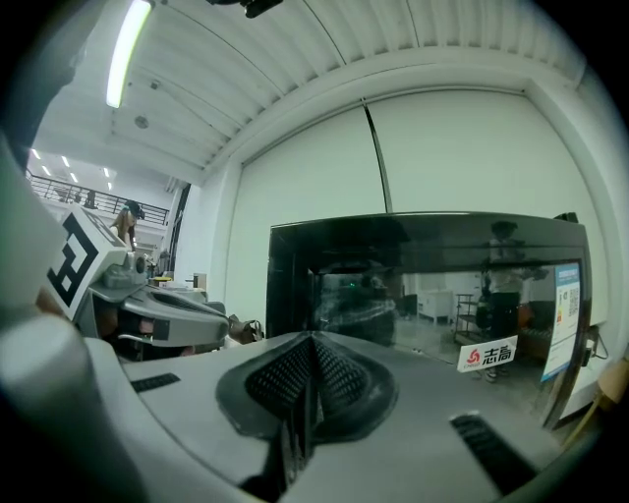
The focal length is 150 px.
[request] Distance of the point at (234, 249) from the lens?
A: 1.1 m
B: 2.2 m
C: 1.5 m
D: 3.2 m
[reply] C: 1.5 m
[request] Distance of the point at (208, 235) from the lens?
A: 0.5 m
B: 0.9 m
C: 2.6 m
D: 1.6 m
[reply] D: 1.6 m
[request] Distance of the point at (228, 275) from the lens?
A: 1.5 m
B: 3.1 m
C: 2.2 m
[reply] A: 1.5 m
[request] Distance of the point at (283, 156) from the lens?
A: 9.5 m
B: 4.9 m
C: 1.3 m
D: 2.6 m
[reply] C: 1.3 m
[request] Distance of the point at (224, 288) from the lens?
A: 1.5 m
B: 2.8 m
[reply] A: 1.5 m
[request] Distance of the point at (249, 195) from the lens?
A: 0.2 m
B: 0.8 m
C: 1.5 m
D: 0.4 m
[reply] C: 1.5 m
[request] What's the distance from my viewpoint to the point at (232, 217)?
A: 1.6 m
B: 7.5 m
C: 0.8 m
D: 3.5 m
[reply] A: 1.6 m
